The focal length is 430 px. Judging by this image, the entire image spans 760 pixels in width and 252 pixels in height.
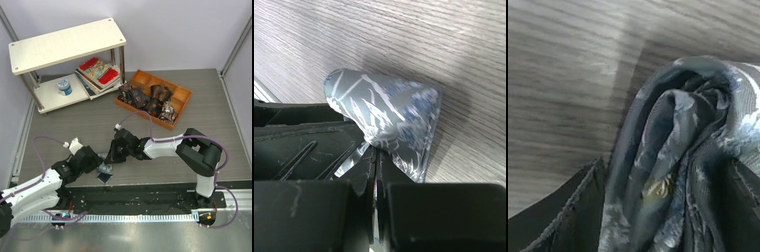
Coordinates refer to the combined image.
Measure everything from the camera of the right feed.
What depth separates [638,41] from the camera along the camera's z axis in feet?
0.477

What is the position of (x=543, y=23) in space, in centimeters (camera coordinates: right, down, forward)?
(-2.6, -3.0, 13.1)

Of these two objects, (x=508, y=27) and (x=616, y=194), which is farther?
(x=616, y=194)

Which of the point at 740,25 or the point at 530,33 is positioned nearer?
the point at 530,33

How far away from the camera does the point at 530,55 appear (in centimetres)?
13.2

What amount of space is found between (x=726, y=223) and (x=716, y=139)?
0.092 feet

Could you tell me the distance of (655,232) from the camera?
0.465 ft

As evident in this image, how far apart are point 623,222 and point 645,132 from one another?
34mm

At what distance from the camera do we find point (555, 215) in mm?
97

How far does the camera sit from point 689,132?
0.130 meters

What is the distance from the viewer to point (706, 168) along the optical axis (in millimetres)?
132

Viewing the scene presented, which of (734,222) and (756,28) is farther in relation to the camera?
(756,28)

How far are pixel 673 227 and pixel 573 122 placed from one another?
0.047 m

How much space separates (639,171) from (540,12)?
0.187 ft

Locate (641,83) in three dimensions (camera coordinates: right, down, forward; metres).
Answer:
(0.003, -0.015, 0.151)

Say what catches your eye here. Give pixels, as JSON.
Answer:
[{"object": "grey-blue tie", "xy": [675, 203]}]

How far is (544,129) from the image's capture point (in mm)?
141

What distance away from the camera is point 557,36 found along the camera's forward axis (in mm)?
134
